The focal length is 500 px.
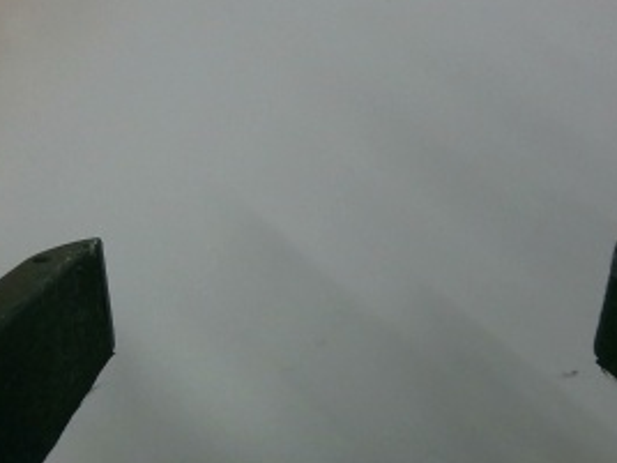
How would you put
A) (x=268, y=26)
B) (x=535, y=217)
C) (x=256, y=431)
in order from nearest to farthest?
1. (x=256, y=431)
2. (x=535, y=217)
3. (x=268, y=26)

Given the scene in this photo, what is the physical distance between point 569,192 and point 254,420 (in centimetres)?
11.5

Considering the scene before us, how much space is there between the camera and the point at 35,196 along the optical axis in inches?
5.94

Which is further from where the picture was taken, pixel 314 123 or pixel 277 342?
pixel 314 123

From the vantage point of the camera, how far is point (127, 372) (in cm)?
13.2

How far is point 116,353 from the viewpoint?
133 millimetres

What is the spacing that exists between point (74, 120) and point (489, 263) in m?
0.137

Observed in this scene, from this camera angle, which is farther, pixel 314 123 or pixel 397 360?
pixel 314 123

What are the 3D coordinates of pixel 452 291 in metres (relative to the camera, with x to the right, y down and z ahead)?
(0.040, 0.017, 0.141)

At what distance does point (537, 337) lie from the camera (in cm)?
13.7

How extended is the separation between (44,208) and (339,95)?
0.099 meters

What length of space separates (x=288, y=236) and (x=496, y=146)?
0.239ft

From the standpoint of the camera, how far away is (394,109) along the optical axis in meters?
0.165

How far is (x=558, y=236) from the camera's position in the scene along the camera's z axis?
148 millimetres

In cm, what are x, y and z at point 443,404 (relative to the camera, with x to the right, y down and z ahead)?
(3.5, 4.5, 13.0)

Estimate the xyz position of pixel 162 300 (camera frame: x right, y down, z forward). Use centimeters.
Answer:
(-4.0, 1.9, 13.9)

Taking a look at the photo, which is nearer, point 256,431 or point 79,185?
point 256,431

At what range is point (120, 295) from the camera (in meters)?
0.140

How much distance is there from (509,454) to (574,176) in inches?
3.38

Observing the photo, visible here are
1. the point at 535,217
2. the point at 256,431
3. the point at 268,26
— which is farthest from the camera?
the point at 268,26

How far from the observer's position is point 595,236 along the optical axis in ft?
0.486

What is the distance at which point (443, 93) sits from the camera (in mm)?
168
